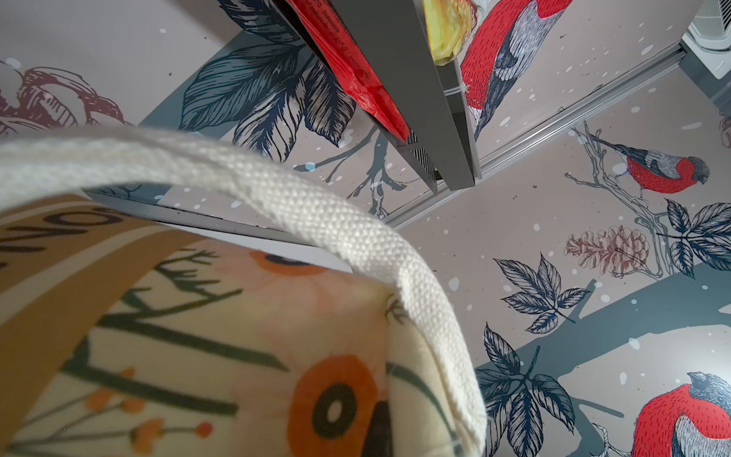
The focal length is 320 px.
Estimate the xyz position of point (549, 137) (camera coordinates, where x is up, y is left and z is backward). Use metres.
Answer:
(0.225, -0.488, -0.815)

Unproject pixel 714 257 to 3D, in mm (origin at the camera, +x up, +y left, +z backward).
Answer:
(-60, -756, -634)

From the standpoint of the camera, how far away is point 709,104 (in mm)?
673

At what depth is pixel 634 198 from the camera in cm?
71.5

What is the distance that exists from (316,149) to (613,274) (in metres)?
0.720

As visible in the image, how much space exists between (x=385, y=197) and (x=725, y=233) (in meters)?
0.758

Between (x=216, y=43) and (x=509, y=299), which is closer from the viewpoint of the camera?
(x=216, y=43)

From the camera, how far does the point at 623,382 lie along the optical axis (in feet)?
2.238

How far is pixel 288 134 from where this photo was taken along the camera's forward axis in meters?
0.494

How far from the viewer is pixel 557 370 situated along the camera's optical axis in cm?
74.0

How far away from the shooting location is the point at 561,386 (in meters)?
0.734

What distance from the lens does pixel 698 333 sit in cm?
63.4

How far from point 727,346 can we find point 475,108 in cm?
70.3

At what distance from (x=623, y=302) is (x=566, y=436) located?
323 mm

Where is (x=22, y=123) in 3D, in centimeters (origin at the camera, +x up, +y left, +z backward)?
(9.0, 30.9, -32.4)

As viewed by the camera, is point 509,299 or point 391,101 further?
point 509,299

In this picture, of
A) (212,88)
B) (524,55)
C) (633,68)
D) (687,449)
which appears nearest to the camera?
(212,88)

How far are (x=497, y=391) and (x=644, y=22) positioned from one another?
2.688ft

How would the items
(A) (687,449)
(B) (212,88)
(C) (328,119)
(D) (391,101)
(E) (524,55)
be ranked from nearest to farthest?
(D) (391,101)
(B) (212,88)
(C) (328,119)
(E) (524,55)
(A) (687,449)

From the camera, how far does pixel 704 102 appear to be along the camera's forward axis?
678 mm

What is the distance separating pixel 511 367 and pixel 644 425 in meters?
0.288

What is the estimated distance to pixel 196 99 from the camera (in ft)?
1.248

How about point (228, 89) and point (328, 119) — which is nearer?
point (228, 89)
